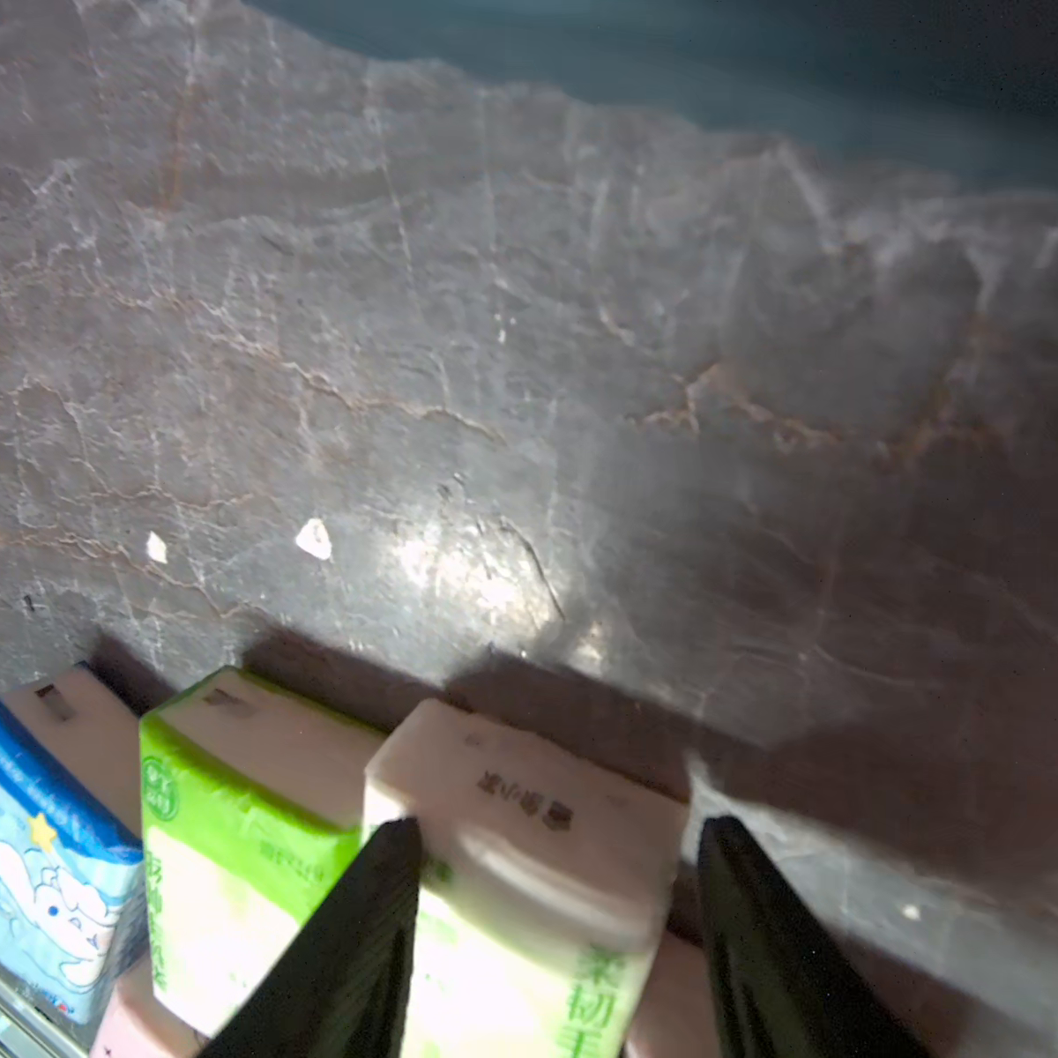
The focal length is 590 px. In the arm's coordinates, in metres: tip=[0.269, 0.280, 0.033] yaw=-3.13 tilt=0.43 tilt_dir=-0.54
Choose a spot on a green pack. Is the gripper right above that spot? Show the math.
Green pack: pixel (532, 862)
Going straight down, the gripper lands at: (554, 856)
Gap right in the image ≈ -0.002 m
Gap up in the image ≈ 0.002 m
Image right, in the arm's axes = (cos(yaw), sin(yaw)) = (cos(-3.13), sin(-3.13)) = (-1.000, -0.012)
Image up, in the arm's axes = (-sin(yaw), cos(yaw)) = (0.012, -1.000)
Move = gap right × image right + gap up × image up = -0.002 × (-1.000, -0.012) + 0.002 × (0.012, -1.000) = (0.002, -0.002) m
New position = tip + move = (0.269, 0.280) + (0.002, -0.002) = (0.271, 0.278) m
Length of the move = √(0.002² + (-0.002)²) = 0.003 m
Lined up (within 0.02 m)? 0.003 < 0.02, so yes
